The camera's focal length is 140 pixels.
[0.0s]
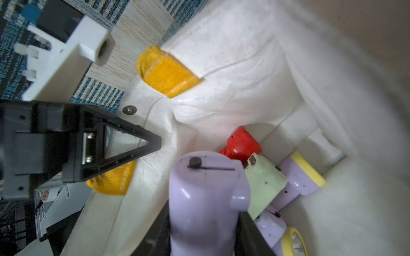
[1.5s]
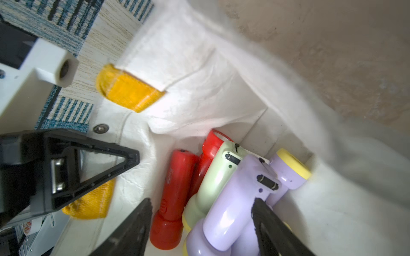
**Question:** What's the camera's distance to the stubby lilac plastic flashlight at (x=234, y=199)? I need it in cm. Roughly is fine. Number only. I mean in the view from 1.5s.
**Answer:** 13

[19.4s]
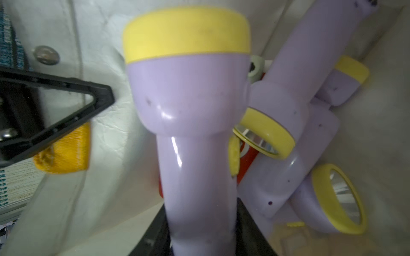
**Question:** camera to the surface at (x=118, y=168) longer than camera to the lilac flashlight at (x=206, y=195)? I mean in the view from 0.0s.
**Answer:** Yes

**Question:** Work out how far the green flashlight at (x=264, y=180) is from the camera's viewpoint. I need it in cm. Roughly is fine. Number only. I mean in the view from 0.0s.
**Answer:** 14

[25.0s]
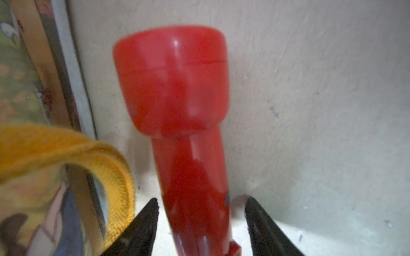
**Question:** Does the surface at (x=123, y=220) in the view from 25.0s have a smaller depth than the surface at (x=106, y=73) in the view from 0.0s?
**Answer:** Yes

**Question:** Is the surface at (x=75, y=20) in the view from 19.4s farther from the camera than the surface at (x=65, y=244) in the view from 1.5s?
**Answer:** No

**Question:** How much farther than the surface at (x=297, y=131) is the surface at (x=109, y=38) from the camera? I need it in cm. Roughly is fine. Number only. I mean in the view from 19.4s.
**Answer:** 3

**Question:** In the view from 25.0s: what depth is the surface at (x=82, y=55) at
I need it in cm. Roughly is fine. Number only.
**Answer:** 11

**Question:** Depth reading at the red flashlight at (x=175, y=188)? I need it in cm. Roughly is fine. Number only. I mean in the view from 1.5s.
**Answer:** 20

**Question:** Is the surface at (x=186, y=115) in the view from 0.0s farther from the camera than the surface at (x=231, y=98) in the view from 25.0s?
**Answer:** Yes

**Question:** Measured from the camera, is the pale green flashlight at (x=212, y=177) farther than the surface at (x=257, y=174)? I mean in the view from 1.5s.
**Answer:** Yes

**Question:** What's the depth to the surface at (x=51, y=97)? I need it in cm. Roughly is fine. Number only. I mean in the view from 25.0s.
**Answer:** 11

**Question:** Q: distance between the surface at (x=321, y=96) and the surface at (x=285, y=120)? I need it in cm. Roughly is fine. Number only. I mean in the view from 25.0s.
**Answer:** 2

